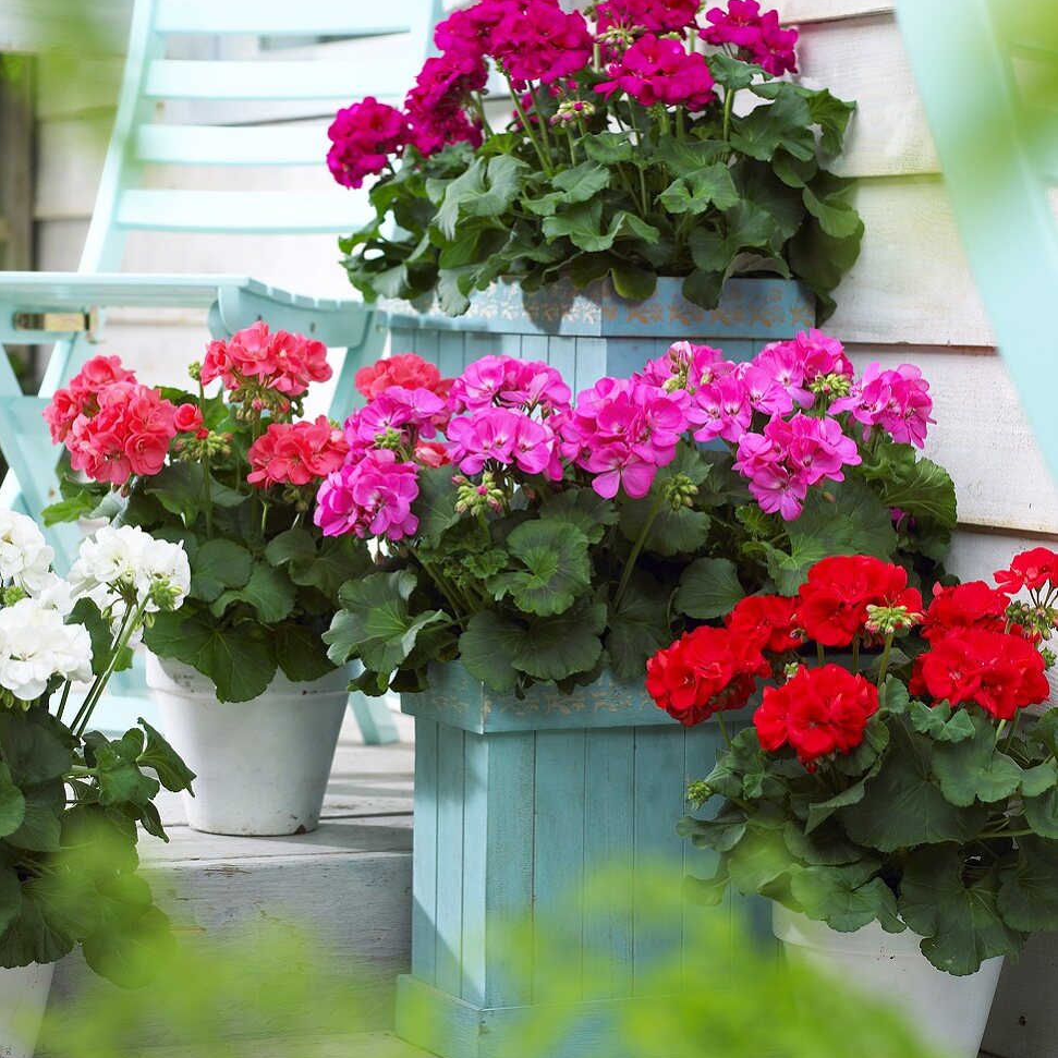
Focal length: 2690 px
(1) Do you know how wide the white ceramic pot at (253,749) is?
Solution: I'd put it at 0.19 m.
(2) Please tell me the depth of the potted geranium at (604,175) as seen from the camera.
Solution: I'd estimate 2.44 m.
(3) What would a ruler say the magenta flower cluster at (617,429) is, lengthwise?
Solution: around 0.51 m
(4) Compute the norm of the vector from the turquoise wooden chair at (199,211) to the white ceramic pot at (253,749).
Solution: About 0.88 m, straight-line.
